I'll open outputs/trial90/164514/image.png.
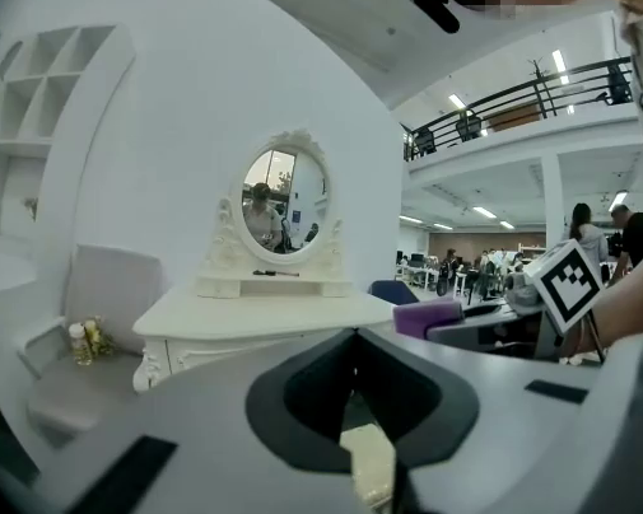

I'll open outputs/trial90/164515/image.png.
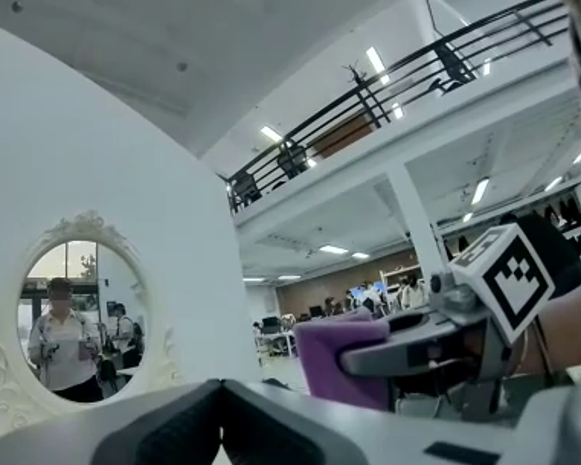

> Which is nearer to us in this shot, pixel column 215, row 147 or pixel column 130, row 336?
pixel column 130, row 336
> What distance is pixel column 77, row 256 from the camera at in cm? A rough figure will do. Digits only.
53
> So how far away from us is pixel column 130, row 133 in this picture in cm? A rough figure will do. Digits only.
90
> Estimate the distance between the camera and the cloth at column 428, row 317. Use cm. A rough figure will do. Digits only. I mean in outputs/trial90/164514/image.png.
20
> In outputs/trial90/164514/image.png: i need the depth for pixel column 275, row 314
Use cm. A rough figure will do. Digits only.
67
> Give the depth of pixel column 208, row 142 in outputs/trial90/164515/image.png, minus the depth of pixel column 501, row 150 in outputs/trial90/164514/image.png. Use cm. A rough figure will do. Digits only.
272
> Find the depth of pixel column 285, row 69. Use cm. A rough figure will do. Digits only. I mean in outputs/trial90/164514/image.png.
81
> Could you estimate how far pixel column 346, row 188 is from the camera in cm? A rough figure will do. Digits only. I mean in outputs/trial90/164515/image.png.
269
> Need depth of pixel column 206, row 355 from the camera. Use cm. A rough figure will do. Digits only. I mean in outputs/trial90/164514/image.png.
48
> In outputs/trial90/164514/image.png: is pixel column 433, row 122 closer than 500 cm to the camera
Yep
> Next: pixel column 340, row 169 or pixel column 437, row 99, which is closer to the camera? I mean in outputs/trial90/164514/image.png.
pixel column 340, row 169
